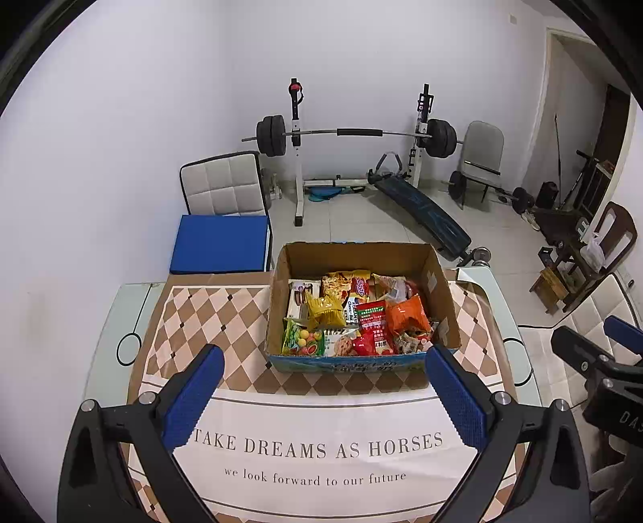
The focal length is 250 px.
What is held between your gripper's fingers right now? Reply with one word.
Nothing
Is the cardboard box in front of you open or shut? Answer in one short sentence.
The cardboard box is open at the top.
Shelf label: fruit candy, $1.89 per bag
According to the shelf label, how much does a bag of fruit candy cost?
$1.89 per bag
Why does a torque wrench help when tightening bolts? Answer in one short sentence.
It lets you tighten a bolt to a set torque, so it is neither too loose nor too tight.
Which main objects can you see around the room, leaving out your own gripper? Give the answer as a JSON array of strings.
["cardboard box", "snack packets", "table", "tablecloth", "barbell", "barbell rack", "weight bench", "chairs", "blue seat cushion"]
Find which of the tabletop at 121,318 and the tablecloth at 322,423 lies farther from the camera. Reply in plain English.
The tabletop.
